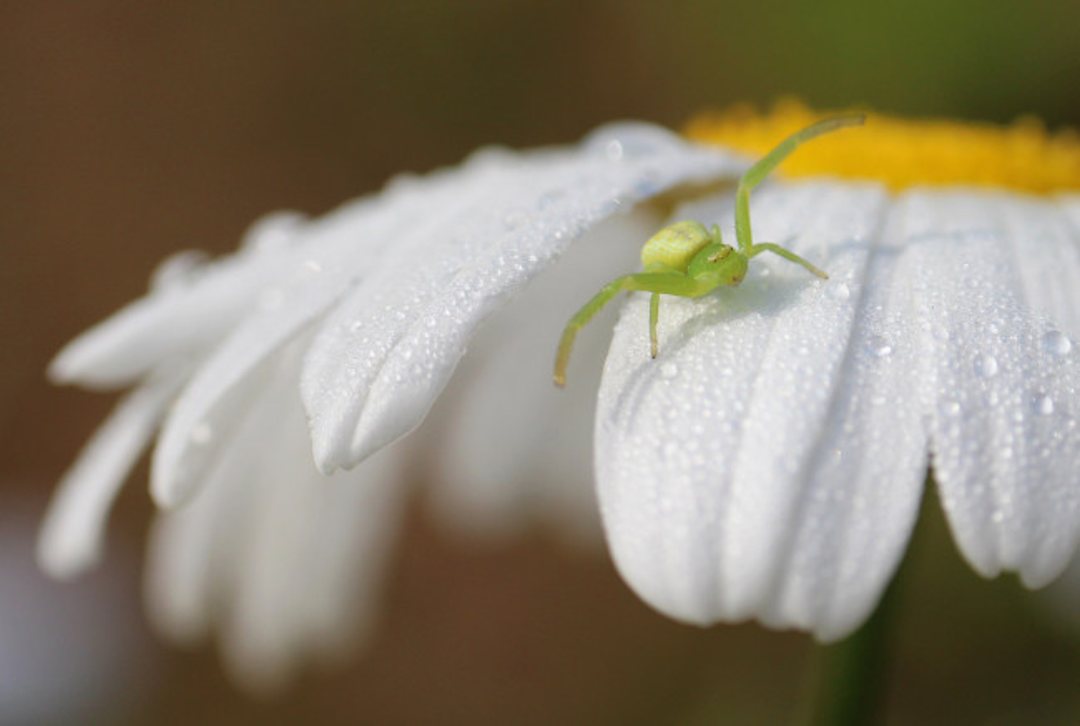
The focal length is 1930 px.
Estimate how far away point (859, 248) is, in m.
0.070
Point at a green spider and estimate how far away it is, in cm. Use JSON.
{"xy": [698, 251], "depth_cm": 6.7}
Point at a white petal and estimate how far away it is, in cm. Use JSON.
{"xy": [766, 427], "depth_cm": 6.1}
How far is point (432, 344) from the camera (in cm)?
6.4
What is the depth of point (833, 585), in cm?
5.9
